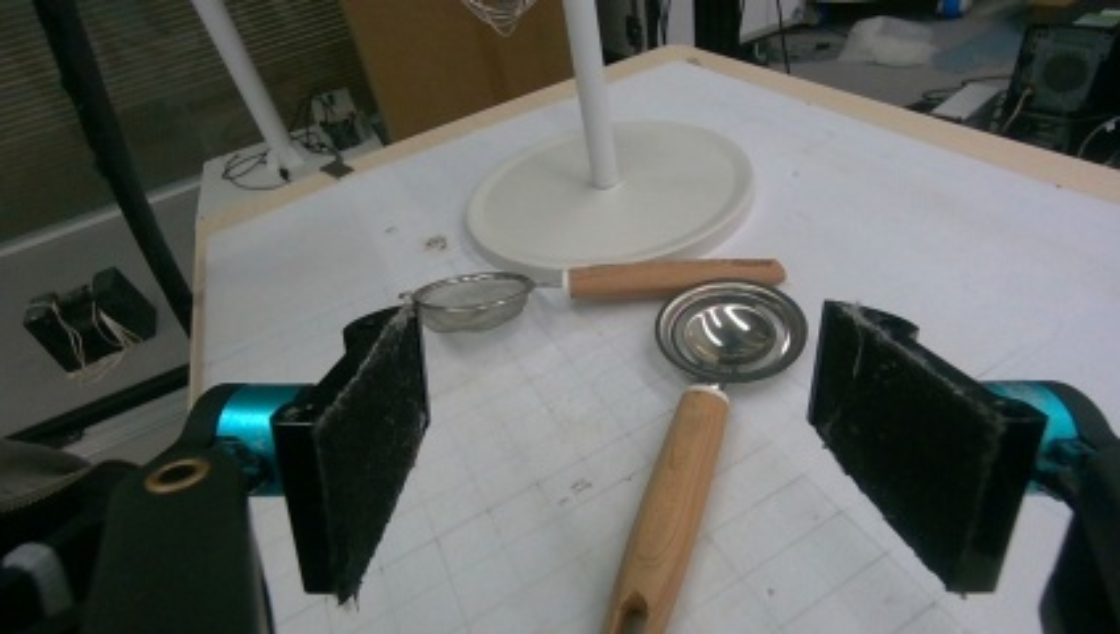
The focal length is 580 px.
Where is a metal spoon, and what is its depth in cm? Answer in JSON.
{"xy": [733, 328], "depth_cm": 28.2}
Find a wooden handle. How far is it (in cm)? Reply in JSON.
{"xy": [666, 524], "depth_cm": 20.6}
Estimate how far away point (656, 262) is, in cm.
31.9
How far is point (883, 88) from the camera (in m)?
1.851
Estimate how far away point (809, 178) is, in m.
0.394
